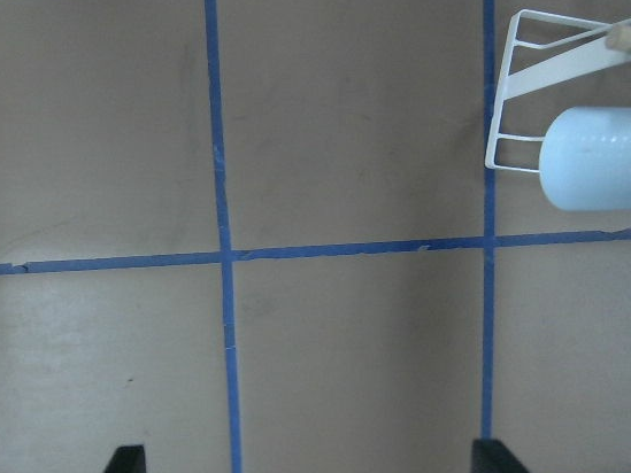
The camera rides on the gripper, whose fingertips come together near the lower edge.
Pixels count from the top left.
Q: If the hand keeps moving straight where it points, how far until the fingertips are level with the pale icy-blue tapered plastic tumbler located at (590, 159)? Answer in cm. Just the number.
A: 20.9
Q: Does the hand have to go higher or lower in its camera image to point at the pale icy-blue tapered plastic tumbler located at (590, 159)?
A: up
Q: The pale icy-blue tapered plastic tumbler located at (590, 159), left or right of the fingertips, and how much? Answer in cm. Just the number. Count left as positive.
A: -20.4
